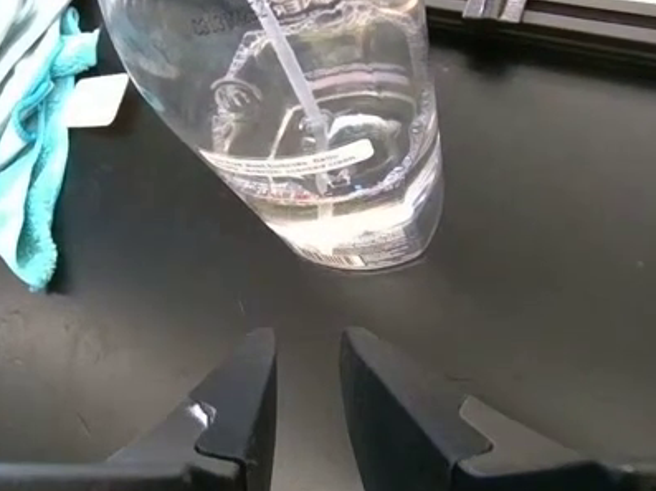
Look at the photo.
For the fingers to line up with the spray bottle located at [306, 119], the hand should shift 1 mm to the left.
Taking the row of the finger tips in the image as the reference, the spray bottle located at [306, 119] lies above it.
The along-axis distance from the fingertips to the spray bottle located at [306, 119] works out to 49 mm.
